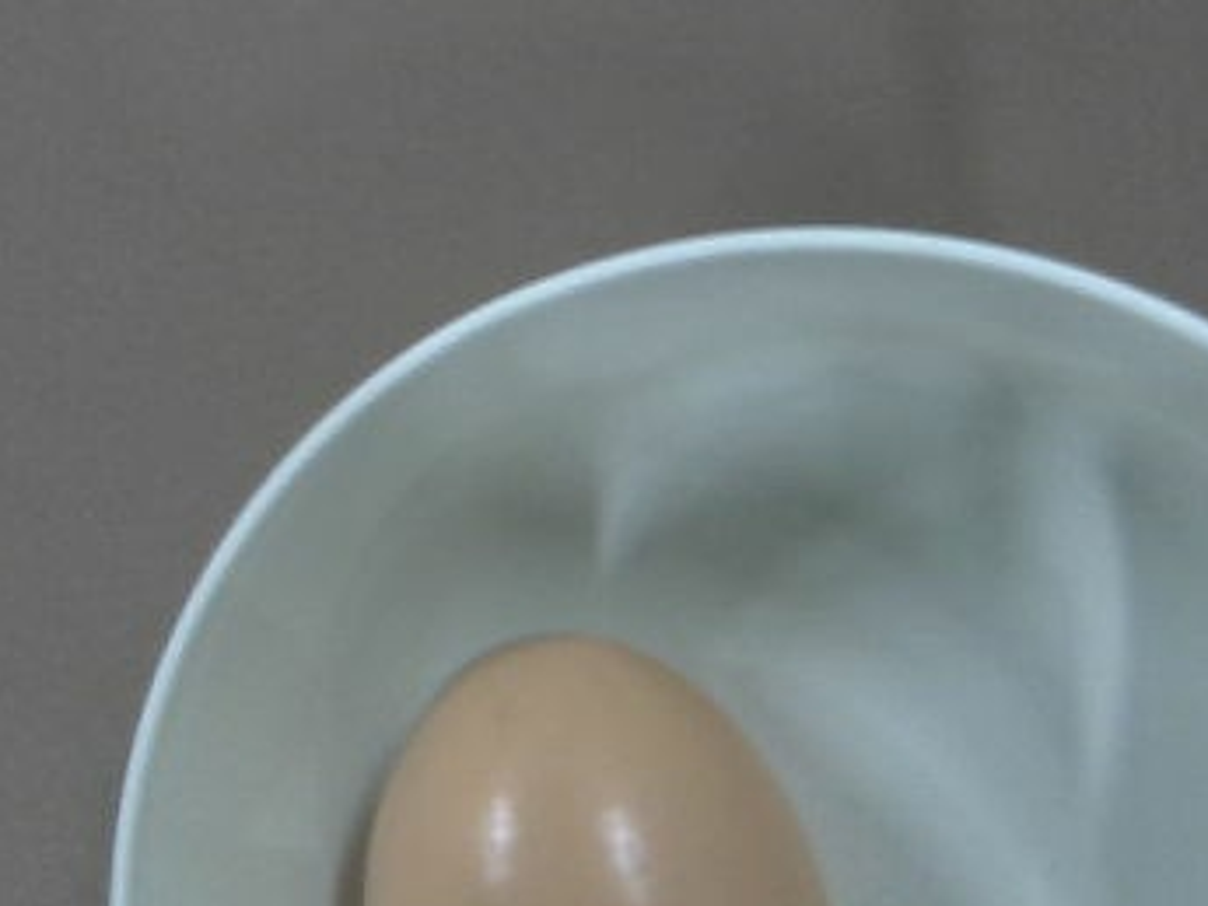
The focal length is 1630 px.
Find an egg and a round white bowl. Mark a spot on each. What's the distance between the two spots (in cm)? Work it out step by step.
Egg: pixel (604, 858), depth: about 14.8 cm
Round white bowl: pixel (912, 253), depth: about 15.5 cm
Difference in the image plane: about 6.2 cm
Depth difference = 15.5 - 14.8 = 0.7 cm
Straight-line distance = sqrt(difference in the image plane^2 + depth difference^2) = sqrt(6.2^2 + 0.7^2) = 6.2 cm
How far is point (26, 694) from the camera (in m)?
0.186
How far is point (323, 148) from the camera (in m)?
0.183
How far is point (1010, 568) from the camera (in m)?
0.161
